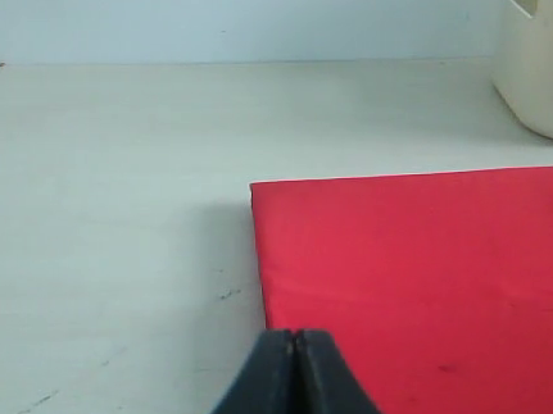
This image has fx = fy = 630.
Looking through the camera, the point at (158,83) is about 0.619 metres away.
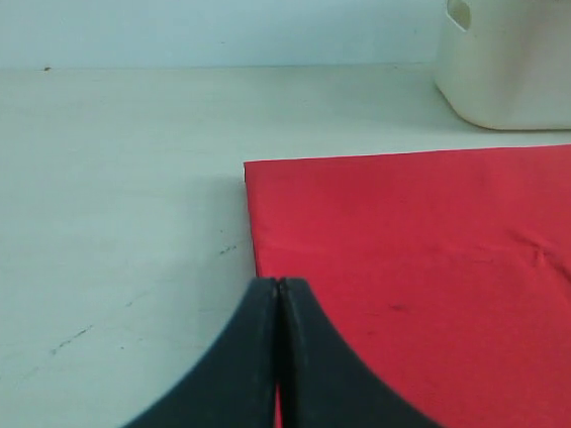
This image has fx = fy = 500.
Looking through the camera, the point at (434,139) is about 0.507 metres away.
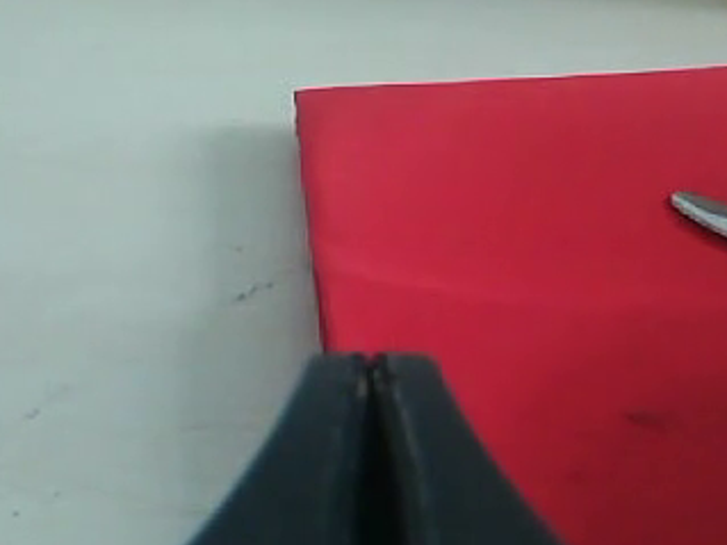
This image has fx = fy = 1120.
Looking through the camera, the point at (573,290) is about 0.357 metres away.
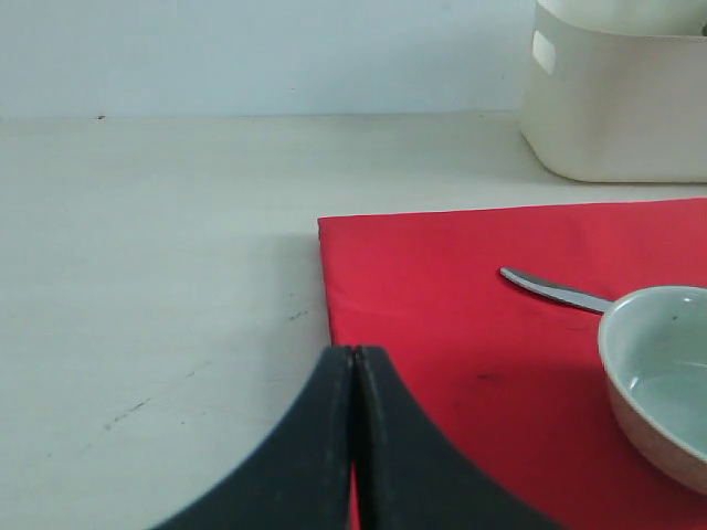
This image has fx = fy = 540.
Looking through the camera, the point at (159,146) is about 0.589 metres away.
